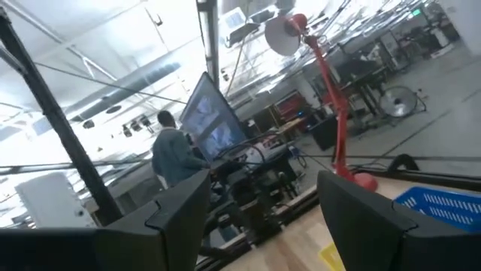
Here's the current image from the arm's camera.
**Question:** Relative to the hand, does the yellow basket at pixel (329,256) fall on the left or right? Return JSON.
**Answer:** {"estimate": "right"}

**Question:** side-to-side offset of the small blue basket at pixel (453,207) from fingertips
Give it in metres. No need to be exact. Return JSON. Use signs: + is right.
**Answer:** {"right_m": 0.33}

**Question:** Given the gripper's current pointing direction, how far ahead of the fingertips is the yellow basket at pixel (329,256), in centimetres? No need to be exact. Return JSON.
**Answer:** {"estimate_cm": 23}

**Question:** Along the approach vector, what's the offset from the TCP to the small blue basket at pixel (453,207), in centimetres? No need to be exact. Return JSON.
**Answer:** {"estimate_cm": 23}

